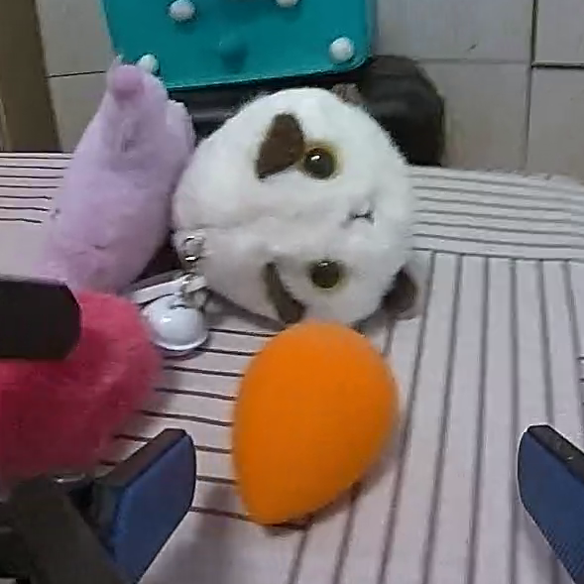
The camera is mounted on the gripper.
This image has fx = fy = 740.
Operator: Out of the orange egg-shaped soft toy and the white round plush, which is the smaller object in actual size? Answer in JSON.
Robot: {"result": "orange egg-shaped soft toy"}
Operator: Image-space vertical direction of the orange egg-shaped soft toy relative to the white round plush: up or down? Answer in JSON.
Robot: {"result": "down"}
